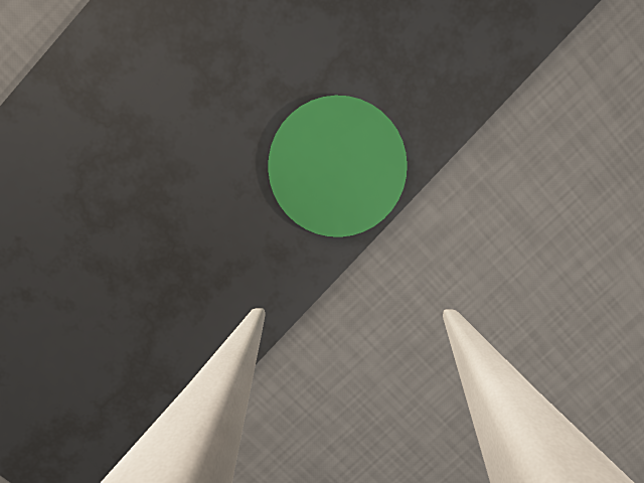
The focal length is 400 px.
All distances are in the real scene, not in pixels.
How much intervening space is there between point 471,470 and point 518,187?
0.210m

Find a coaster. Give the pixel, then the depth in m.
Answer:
(337, 166), 0.255 m

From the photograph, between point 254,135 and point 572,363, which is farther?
point 572,363

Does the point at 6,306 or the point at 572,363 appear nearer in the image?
the point at 6,306

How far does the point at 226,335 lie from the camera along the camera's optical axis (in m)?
0.270

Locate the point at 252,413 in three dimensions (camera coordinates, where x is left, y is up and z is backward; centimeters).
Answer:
(4.9, -12.1, -28.2)

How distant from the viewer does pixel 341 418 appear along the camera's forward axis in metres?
0.286

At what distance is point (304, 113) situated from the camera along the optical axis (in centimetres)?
25.0

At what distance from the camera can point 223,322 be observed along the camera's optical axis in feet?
0.883

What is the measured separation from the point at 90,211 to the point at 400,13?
232 mm

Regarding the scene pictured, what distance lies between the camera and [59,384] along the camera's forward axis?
26.8 cm

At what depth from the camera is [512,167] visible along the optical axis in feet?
0.882

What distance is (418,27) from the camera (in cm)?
25.1

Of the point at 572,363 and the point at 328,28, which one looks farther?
the point at 572,363

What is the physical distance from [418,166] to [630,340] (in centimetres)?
20.4

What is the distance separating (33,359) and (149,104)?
18.5cm

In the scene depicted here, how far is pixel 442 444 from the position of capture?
0.294 m

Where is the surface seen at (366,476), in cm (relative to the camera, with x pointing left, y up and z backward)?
(-3.3, -17.3, -29.4)
